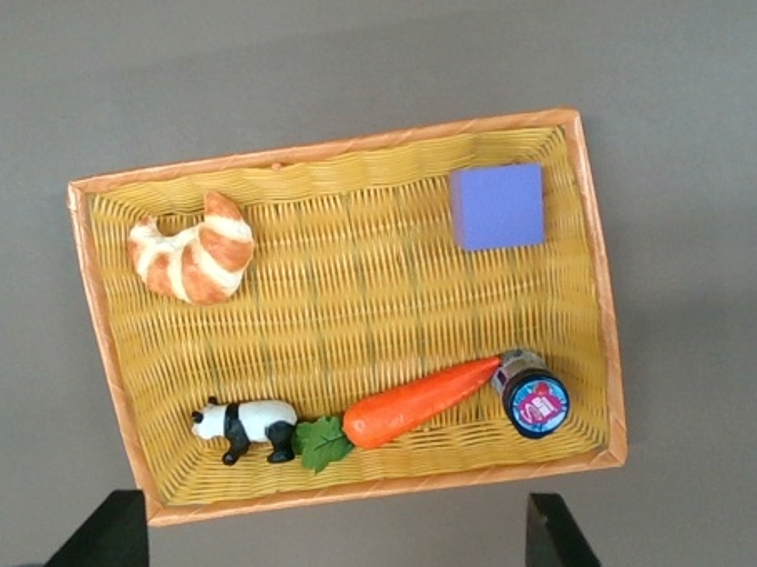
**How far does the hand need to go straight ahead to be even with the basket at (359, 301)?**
39.4 centimeters

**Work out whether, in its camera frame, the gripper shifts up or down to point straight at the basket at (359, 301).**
up

